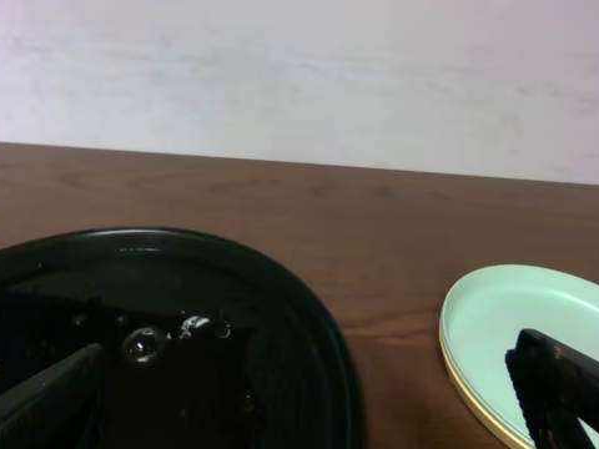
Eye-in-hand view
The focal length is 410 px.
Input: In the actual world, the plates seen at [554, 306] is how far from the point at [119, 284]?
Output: The direct distance between the plates seen at [554, 306] and the point at [119, 284] works out to 38 centimetres.
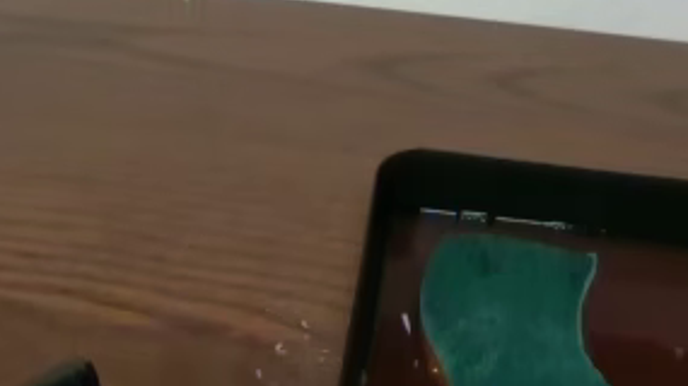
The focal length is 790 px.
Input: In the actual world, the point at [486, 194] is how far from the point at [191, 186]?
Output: The direct distance between the point at [486, 194] and the point at [191, 186] works out to 15 centimetres.
